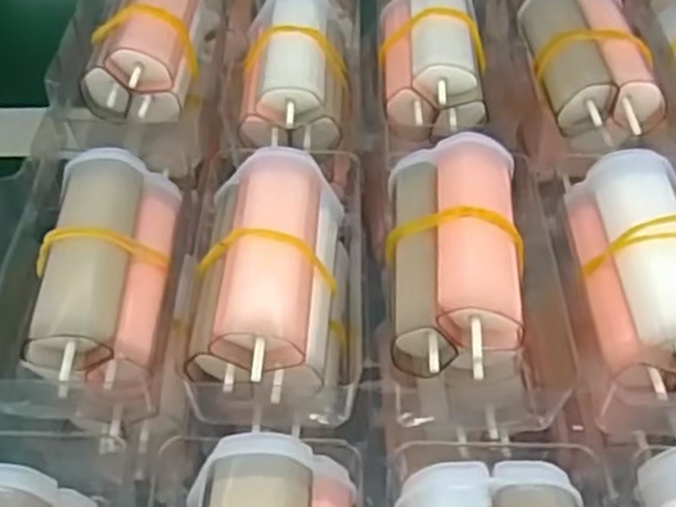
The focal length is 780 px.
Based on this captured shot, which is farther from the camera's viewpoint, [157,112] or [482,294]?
[157,112]

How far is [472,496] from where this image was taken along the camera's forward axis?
161 mm

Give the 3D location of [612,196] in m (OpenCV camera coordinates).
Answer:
(0.078, -0.016, 0.224)

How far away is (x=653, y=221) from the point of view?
212 mm

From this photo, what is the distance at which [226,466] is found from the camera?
0.168m

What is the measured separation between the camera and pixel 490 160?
8.92 inches

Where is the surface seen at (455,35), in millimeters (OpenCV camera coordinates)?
(41, -76, 273)

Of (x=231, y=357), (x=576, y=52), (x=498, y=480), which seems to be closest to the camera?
(x=498, y=480)

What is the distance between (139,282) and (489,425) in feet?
0.345

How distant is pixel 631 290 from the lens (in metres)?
0.207

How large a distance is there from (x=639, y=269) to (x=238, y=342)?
0.105 meters

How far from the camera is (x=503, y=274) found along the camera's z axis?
0.201m

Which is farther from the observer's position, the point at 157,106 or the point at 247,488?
the point at 157,106

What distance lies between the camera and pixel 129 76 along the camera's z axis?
0.866ft

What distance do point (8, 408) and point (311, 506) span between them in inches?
3.44

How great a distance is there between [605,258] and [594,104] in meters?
0.067

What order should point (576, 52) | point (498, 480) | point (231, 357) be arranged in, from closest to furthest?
point (498, 480), point (231, 357), point (576, 52)

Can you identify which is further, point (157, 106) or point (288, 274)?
point (157, 106)

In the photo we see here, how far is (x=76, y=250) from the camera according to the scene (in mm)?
206

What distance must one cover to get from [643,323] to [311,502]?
0.095 m

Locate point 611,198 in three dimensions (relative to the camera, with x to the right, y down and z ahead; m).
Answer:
(0.077, -0.016, 0.224)

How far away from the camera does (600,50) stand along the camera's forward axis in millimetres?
264

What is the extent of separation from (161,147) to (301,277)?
0.373 ft
